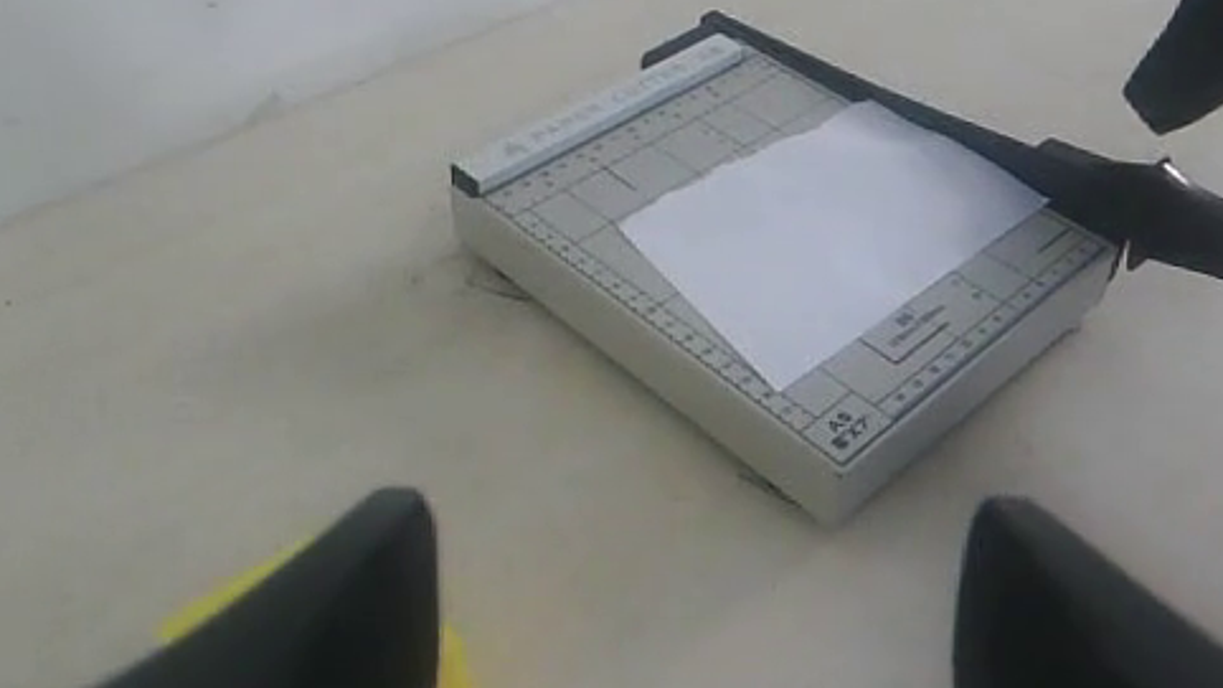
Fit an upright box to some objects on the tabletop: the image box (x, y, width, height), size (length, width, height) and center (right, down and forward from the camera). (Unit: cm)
1. paper cutter: [452, 36, 664, 487]; [22.5, 17.8, 4.4]; [6.9, -3.9, 51.8] cm

